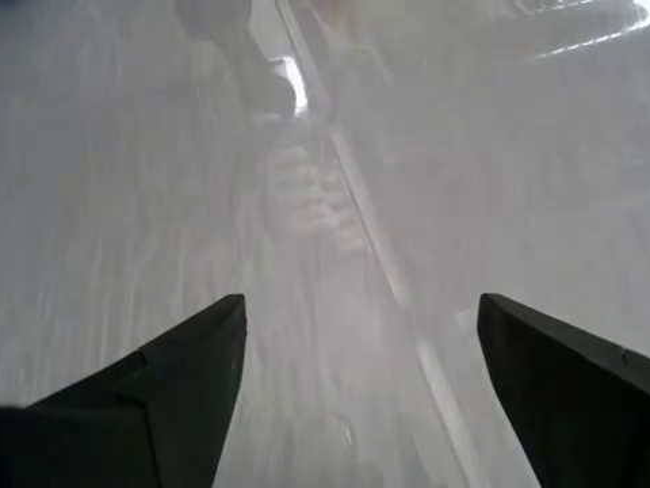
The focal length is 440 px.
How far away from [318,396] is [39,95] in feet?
0.853

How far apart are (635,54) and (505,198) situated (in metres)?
0.154

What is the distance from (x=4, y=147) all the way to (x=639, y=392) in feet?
1.032

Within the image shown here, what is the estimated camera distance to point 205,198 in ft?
0.763

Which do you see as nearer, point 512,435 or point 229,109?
point 512,435

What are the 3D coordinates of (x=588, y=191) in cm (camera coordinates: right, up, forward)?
(13.6, 2.7, 22.9)

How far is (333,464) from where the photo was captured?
0.549 feet

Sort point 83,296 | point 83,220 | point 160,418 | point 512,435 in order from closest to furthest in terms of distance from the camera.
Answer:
1. point 160,418
2. point 512,435
3. point 83,296
4. point 83,220

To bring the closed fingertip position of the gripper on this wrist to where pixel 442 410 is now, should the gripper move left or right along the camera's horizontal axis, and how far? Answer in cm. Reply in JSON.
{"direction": "right", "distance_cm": 3.9}

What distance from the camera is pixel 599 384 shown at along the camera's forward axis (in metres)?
0.067

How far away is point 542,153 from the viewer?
0.797ft

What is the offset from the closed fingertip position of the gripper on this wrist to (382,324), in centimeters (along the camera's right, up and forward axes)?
(1.7, -1.7, 8.6)

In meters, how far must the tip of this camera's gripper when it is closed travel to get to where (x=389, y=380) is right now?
0.085

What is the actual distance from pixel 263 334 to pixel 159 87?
0.594ft

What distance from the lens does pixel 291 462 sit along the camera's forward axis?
16.8 cm

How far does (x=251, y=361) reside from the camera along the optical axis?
188 mm

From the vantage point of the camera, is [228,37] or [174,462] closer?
[174,462]

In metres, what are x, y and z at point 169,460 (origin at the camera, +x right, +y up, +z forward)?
(-0.024, -0.033, 0.066)

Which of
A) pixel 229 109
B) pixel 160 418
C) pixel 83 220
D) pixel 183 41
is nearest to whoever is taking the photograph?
pixel 160 418

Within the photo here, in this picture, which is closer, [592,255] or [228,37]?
[592,255]

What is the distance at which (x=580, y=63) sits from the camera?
28.1 centimetres

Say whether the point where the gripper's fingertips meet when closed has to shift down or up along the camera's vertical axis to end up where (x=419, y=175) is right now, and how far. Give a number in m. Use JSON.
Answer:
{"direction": "up", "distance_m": 0.055}

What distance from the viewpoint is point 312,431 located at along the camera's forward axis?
17.3 centimetres

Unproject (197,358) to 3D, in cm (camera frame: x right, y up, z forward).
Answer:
(-2.2, -2.0, 7.5)

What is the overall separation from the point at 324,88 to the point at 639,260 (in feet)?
0.632

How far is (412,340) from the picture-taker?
191mm

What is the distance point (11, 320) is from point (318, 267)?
0.145 metres
